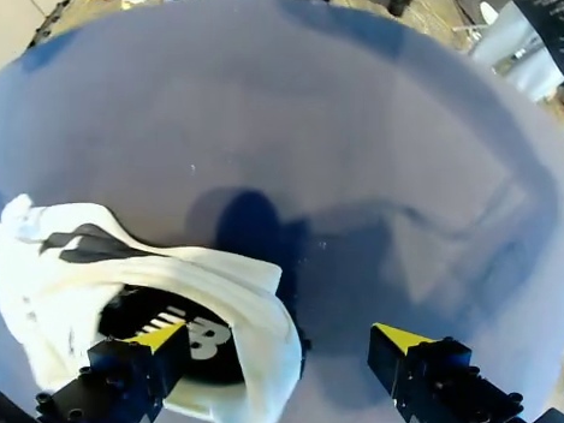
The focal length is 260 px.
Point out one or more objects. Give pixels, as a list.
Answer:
- shoe (53, 273)

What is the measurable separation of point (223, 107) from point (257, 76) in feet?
0.144

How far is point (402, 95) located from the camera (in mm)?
217

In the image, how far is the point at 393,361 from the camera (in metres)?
0.076

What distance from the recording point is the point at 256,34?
0.211 m

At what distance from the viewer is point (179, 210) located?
187 millimetres

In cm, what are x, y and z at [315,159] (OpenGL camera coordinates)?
(2.7, 4.2, -20.1)

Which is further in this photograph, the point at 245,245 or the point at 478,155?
the point at 478,155

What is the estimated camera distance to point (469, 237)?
20.7 cm

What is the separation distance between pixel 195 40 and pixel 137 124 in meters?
0.105

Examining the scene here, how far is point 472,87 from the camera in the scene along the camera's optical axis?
233mm

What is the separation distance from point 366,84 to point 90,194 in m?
0.274

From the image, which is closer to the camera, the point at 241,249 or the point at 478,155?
the point at 241,249

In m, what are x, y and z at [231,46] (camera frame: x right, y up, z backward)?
(-0.048, 0.162, -0.207)

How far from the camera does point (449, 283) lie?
200 mm

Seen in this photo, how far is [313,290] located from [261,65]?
0.201 meters

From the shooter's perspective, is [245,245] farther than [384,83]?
No

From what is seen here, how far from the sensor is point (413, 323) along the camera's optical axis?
0.632 ft
